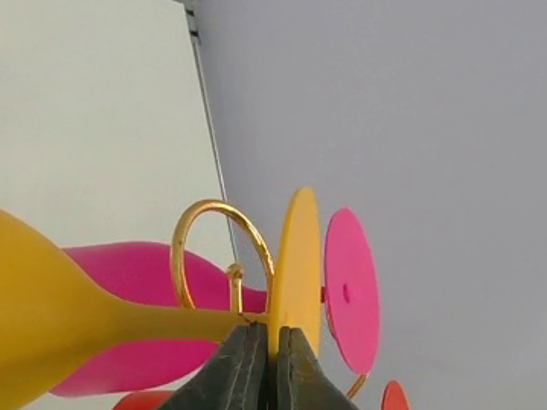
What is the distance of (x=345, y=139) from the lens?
887 mm

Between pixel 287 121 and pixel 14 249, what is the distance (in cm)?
79.7

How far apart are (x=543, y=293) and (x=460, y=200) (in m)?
0.18

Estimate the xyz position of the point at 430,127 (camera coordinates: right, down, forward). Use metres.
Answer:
(0.220, -0.107, 0.841)

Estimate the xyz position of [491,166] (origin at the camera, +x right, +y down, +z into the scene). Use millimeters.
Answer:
(301, -52, 821)

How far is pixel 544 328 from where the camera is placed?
83.6 centimetres

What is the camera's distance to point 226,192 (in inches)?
38.01

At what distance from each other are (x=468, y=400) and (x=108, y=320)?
0.87 metres

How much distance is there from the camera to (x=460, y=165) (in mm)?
834

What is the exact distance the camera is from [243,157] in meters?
0.95

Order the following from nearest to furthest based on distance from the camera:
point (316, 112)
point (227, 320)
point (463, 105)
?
point (227, 320), point (463, 105), point (316, 112)

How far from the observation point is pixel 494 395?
879 millimetres

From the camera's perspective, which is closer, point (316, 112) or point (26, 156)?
point (26, 156)

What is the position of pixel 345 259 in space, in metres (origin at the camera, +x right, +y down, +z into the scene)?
(0.033, 0.025, 0.270)

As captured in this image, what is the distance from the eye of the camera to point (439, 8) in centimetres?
81.2

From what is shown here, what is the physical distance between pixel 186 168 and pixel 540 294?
1.728ft

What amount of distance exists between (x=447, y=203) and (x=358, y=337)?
2.022 feet

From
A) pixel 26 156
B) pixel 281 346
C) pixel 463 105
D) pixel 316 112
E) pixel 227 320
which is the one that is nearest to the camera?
pixel 281 346

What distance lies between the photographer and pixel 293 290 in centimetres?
14.2

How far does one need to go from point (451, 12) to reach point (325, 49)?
179mm

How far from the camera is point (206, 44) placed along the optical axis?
3.105ft

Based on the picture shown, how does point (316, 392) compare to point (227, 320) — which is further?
point (227, 320)
